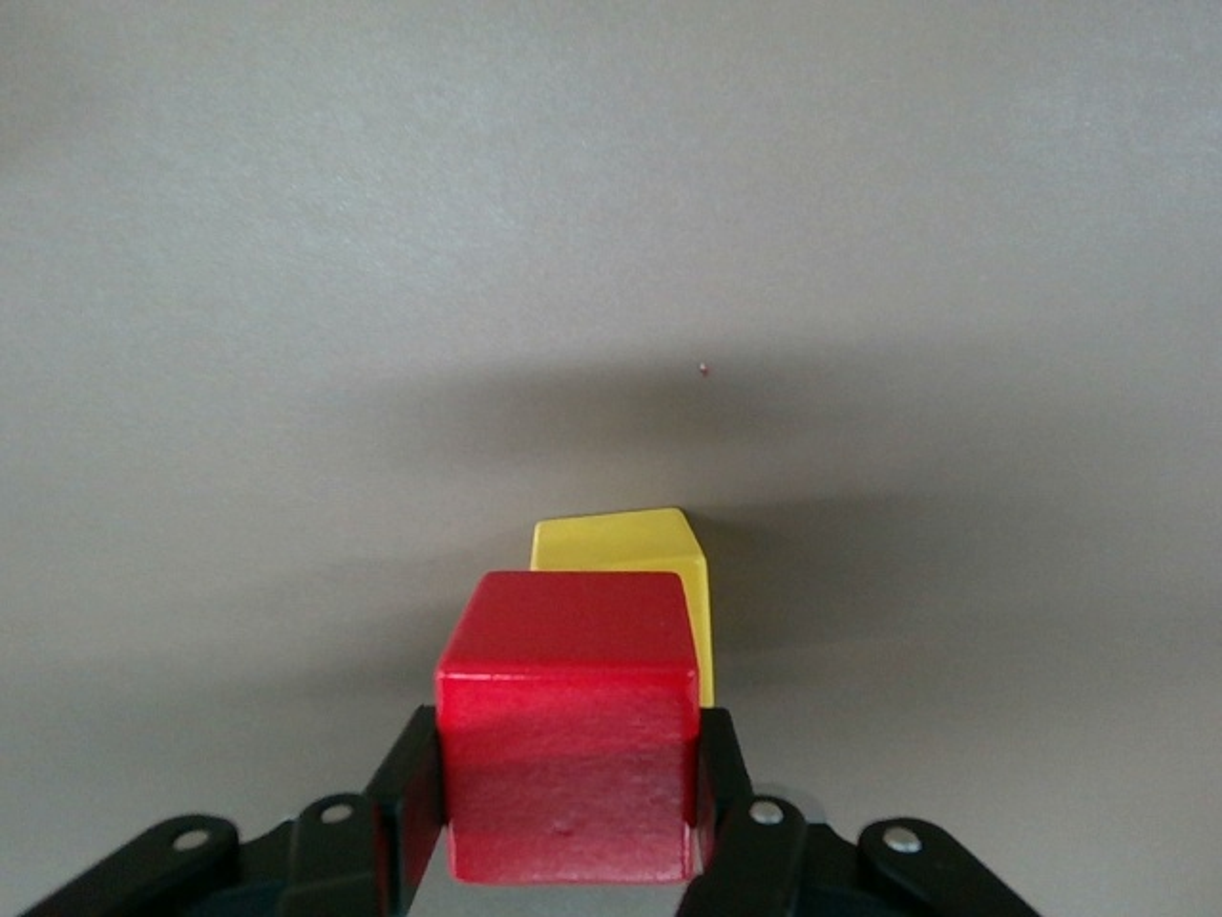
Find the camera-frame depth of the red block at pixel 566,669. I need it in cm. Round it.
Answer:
14 centimeters.
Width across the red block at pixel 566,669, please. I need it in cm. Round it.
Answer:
5 centimeters.
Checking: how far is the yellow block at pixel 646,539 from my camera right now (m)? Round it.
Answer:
0.23 meters.
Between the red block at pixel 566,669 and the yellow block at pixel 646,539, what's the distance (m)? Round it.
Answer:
0.09 meters.
